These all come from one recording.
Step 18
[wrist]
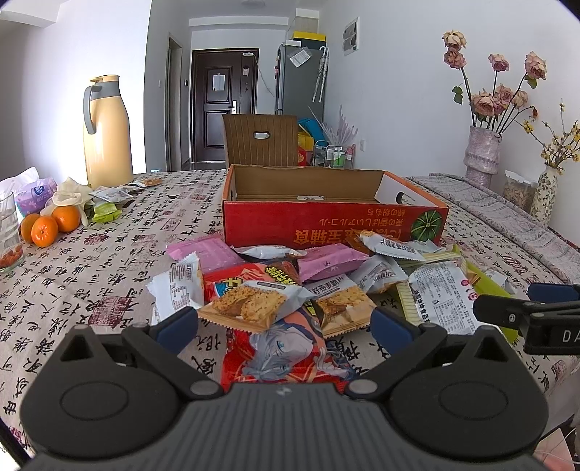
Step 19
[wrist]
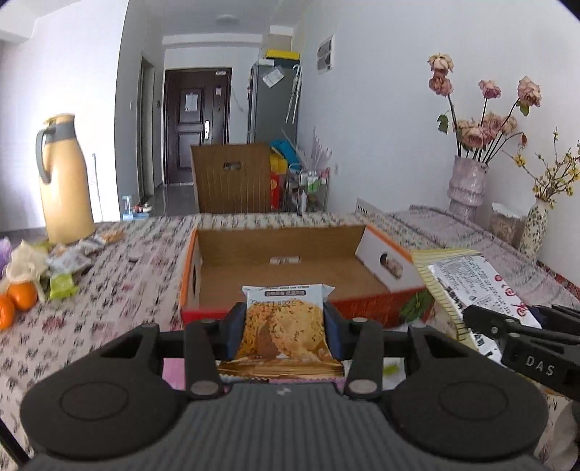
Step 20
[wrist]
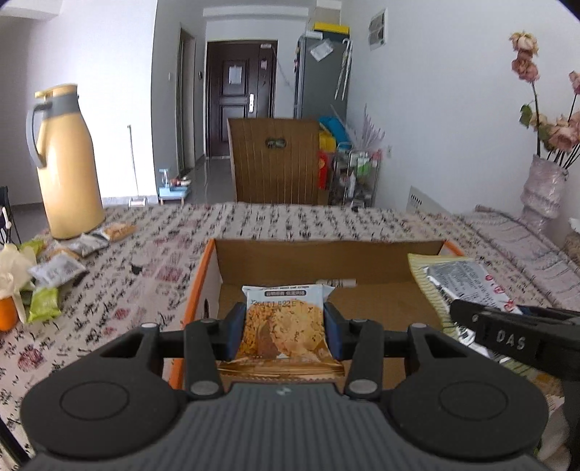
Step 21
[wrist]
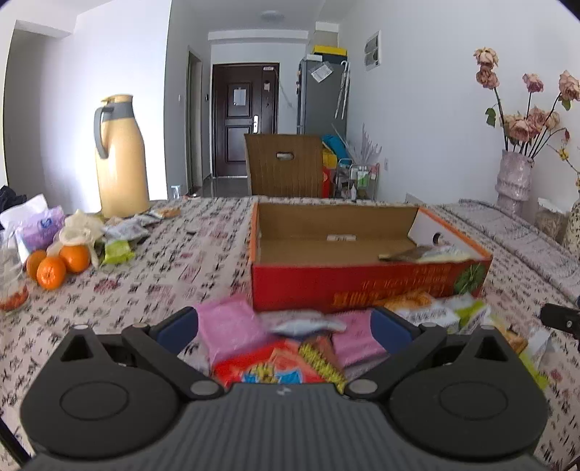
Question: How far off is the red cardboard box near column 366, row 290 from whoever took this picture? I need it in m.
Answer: 0.29

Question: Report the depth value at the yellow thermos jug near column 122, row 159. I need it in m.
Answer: 0.54

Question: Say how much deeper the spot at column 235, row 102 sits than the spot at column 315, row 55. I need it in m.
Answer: 1.67

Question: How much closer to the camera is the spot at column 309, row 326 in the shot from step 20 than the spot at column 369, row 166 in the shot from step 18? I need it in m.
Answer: 1.79

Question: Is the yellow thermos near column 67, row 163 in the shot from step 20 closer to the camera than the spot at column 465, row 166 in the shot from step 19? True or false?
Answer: true

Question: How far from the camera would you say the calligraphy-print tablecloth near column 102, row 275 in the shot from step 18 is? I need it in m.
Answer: 0.28

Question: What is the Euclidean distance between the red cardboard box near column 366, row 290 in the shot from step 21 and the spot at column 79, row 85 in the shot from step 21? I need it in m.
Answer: 3.49

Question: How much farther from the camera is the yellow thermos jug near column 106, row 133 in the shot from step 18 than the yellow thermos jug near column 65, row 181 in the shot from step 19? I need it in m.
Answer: 0.08

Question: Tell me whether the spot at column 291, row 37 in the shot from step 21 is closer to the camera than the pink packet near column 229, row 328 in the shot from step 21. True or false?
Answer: false

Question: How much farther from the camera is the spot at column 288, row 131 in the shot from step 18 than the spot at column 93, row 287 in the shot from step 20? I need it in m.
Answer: 1.01

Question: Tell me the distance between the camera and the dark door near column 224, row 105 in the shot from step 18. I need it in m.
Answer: 4.28

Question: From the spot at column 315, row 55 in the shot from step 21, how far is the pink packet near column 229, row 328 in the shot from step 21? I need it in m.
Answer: 3.28

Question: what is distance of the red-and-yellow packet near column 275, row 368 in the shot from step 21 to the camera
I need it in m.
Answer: 0.20

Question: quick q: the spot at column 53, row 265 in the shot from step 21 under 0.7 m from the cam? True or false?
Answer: true

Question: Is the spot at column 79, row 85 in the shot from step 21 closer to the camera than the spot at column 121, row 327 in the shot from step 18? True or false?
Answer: false

